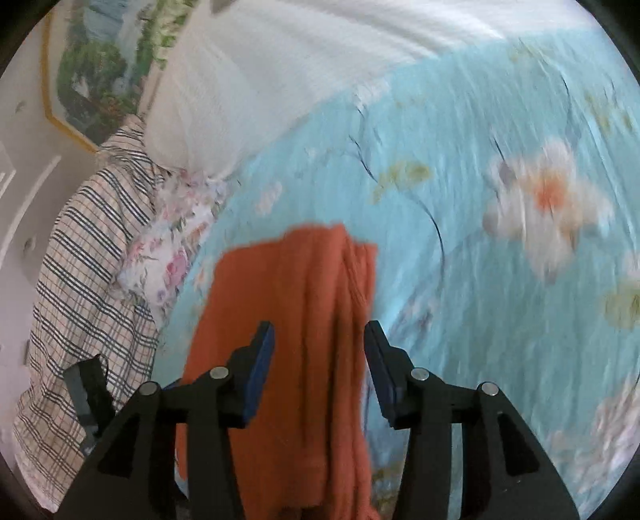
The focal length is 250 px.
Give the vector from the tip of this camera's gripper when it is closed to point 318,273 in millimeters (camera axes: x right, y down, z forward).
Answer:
(-1, -31, 33)

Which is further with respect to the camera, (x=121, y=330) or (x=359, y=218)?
(x=121, y=330)

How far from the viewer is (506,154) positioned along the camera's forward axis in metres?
0.14

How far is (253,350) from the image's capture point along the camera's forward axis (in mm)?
95

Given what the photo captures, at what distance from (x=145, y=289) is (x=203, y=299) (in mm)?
270

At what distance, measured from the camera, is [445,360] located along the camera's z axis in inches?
4.93

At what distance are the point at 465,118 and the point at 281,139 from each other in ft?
1.15

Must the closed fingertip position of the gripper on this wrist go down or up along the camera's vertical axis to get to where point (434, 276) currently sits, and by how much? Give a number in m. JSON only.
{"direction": "up", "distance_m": 0.028}

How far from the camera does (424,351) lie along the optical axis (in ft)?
0.45

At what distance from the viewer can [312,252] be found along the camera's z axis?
6.94 inches

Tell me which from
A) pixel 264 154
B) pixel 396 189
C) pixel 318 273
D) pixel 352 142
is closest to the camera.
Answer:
pixel 318 273

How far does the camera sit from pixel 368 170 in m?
0.24

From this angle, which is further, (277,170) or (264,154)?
(264,154)

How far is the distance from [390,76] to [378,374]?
1.194ft

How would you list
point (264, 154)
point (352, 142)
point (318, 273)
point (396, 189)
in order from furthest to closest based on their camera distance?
point (264, 154)
point (352, 142)
point (396, 189)
point (318, 273)

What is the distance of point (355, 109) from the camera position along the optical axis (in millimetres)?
296

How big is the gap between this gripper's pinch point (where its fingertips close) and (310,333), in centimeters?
1.7

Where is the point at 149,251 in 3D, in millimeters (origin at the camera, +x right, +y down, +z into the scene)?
(-450, -35, 547)

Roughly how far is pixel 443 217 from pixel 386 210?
0.06m

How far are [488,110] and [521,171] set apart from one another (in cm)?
7.9

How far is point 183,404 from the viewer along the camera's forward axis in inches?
2.56

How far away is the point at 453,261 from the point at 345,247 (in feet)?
0.25

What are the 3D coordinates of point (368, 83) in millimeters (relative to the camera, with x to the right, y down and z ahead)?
(73, -266, 289)

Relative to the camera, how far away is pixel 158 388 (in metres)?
0.07

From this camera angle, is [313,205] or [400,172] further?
[313,205]

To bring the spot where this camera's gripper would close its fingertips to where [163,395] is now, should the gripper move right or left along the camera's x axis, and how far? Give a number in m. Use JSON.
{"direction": "left", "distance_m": 0.057}

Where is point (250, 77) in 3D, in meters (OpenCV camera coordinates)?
(-0.118, -0.326, 0.328)
